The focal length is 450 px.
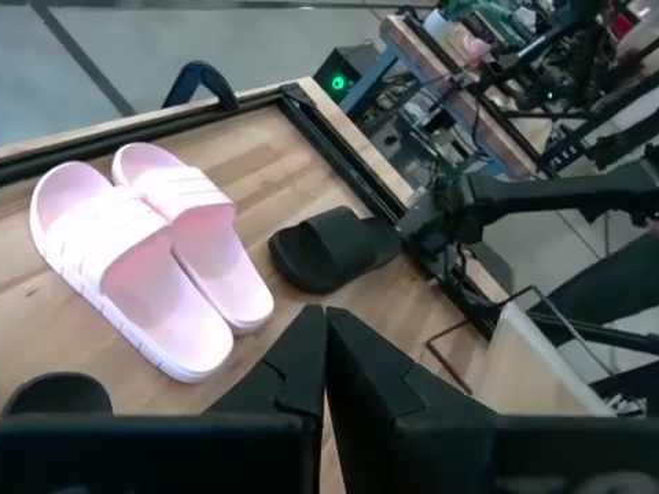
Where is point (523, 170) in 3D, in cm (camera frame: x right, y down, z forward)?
(69.3, -27.3, 165.8)

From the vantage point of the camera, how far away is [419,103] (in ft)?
9.931

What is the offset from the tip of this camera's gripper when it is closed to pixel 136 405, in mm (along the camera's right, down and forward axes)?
(-167, 117, 259)

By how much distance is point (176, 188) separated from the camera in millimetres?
457

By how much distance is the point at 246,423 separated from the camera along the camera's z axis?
0.034 meters

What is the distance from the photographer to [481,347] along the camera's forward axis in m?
0.773

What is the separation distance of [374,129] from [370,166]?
2.154 metres

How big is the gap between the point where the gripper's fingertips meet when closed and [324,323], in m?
0.017

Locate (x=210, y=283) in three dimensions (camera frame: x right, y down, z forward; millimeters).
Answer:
(-125, 38, 458)

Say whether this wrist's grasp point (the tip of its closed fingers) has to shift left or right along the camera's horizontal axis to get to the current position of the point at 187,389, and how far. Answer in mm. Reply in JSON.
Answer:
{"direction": "left", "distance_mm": 134}

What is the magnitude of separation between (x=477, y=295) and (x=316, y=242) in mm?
369

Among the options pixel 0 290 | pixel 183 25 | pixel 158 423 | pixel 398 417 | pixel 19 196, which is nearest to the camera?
pixel 158 423

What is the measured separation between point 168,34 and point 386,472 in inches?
108.76

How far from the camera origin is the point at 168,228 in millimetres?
425

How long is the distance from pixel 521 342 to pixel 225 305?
34.7 centimetres

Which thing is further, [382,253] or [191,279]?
[382,253]

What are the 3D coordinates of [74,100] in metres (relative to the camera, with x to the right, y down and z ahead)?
(-0.998, -0.574, 1.657)

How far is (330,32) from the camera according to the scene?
3985 mm

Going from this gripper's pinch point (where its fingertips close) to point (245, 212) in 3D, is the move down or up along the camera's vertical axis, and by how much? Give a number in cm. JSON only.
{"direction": "up", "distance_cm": 6.7}

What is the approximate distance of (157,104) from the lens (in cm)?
197.4

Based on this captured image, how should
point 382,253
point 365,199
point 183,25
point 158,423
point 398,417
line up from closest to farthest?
point 158,423 < point 398,417 < point 382,253 < point 365,199 < point 183,25

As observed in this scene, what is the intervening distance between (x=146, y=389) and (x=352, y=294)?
1.066ft

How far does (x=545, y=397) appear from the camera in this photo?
0.516 m

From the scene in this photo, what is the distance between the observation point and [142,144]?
50.2 cm

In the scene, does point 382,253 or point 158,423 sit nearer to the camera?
point 158,423

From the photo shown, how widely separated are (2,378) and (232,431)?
38.1 centimetres

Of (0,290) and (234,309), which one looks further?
(234,309)
